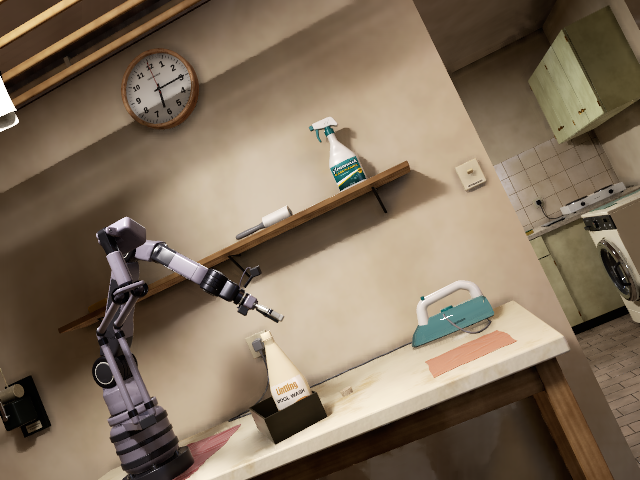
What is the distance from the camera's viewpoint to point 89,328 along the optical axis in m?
2.229

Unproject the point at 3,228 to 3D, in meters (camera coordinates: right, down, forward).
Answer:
(-1.295, -0.047, 2.299)

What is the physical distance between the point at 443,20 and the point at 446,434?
9.098ft

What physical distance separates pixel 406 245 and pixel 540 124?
3.504 meters

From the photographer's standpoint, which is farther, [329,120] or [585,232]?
[585,232]

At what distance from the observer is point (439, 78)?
1.975 m

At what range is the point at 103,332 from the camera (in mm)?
1398

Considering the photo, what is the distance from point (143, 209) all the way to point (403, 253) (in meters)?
1.014

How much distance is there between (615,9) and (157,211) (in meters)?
3.165

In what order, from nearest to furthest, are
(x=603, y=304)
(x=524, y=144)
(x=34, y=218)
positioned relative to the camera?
(x=34, y=218), (x=603, y=304), (x=524, y=144)

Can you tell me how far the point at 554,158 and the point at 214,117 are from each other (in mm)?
3704

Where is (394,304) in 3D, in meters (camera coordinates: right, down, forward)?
(0.266, 0.230, 2.007)

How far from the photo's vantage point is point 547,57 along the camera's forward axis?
4154mm

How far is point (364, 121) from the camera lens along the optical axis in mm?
2025

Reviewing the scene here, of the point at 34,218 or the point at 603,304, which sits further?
the point at 603,304

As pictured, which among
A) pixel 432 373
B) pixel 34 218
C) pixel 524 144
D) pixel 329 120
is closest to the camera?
pixel 432 373

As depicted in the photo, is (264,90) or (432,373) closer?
(432,373)

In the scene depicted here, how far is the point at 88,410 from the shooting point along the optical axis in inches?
87.82

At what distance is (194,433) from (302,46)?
1.512 m

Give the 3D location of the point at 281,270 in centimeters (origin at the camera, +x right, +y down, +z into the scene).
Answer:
(-14.3, 11.3, 208.3)

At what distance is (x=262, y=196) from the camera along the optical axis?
209.6 cm

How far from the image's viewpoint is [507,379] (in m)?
1.285

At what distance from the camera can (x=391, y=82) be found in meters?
2.006
